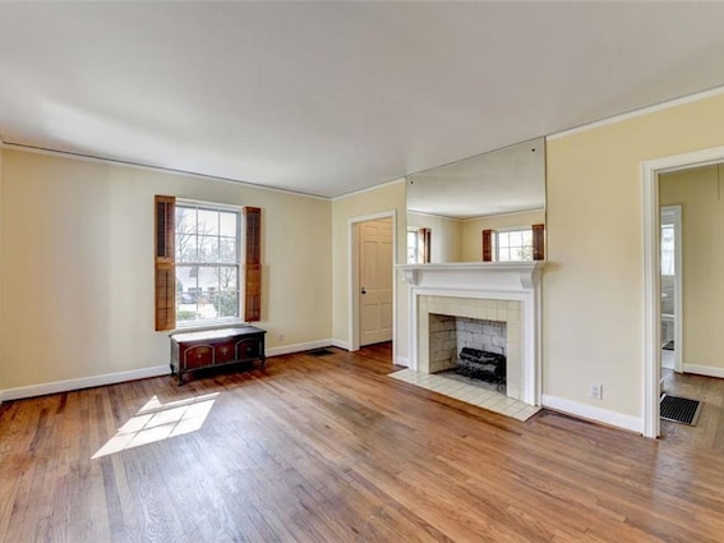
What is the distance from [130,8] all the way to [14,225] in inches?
121

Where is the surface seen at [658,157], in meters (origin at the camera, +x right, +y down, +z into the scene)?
(2.24, -0.86, 2.61)

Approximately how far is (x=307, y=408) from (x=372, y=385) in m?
0.89

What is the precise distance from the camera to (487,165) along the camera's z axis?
367cm

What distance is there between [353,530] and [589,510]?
1.28 m

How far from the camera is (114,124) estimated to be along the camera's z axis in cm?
297

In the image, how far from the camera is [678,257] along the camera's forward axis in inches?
165

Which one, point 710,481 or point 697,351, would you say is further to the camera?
point 697,351

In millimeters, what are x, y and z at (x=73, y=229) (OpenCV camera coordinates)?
(-3095, -451, 3779)

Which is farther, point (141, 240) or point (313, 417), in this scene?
point (141, 240)

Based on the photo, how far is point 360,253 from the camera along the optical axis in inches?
229

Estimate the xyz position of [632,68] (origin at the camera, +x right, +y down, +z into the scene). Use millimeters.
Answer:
(1667, -1249, 2123)

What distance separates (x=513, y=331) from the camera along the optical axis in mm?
3459

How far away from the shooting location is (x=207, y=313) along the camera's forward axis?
4766mm

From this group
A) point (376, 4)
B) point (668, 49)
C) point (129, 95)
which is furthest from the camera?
point (129, 95)

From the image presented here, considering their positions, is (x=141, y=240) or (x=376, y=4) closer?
(x=376, y=4)

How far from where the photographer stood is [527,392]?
3.33 metres

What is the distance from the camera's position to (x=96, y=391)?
12.3ft

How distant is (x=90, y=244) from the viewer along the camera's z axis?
3870 mm

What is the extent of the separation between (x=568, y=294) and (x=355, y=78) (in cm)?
254

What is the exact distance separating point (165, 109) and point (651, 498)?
408 cm

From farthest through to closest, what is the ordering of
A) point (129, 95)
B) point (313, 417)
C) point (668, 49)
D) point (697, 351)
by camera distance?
point (697, 351), point (313, 417), point (129, 95), point (668, 49)

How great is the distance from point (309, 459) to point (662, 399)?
3452 mm
